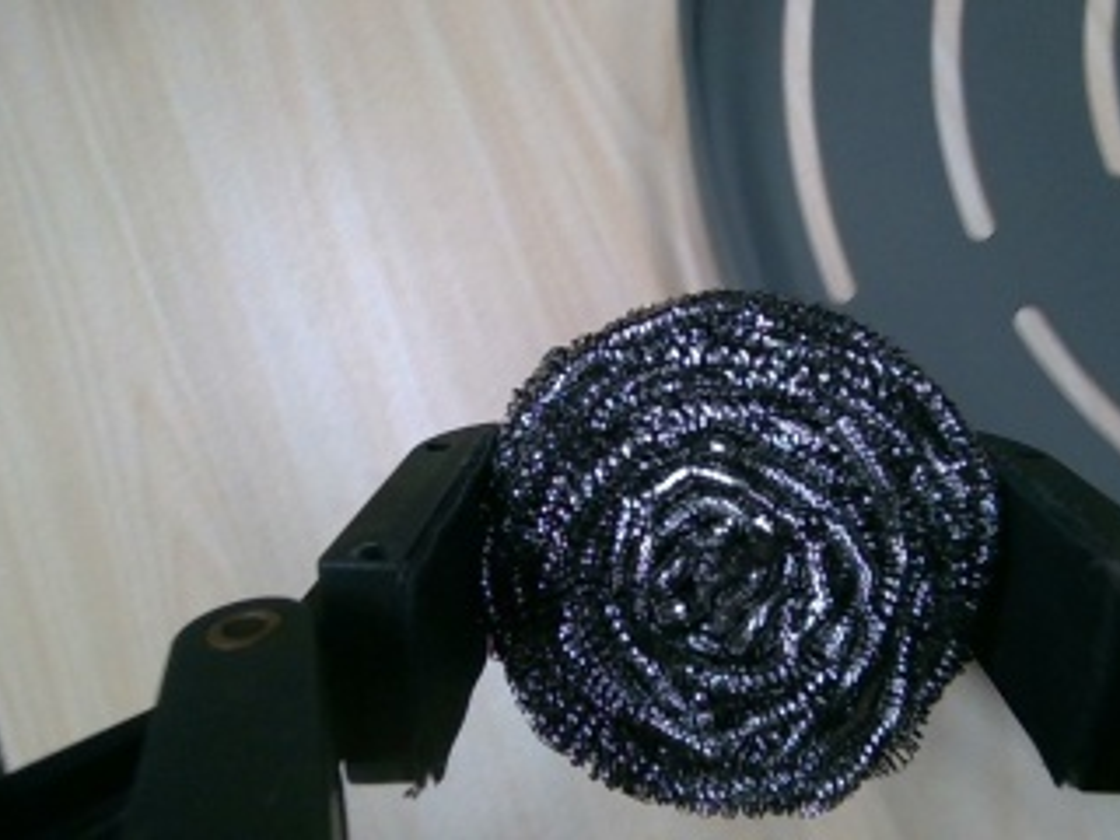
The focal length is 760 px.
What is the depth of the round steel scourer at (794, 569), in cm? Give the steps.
True size ~ 4.8 cm
Opposite edges: (493, 494), (972, 614)
Size in pixels = sqrt((972 - 493)**2 + (614 - 494)**2) = 494 px
Distance = focal length * true size / size in pixels = 760 * 4.8 / 494 = 7.4 cm
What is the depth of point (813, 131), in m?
0.21
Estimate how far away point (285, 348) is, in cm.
21.5
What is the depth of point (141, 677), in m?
0.21
